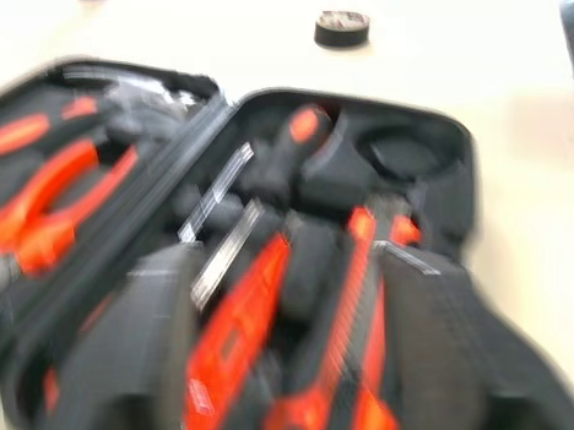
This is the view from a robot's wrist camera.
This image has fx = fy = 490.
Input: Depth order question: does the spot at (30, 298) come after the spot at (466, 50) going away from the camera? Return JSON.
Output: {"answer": false}
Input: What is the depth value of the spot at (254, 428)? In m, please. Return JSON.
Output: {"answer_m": 0.154}
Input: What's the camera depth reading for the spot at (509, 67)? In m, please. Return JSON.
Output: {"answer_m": 0.421}
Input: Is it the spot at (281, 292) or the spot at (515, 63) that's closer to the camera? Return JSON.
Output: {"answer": "spot at (281, 292)"}
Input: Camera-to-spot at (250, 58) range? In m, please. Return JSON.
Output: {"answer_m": 0.425}
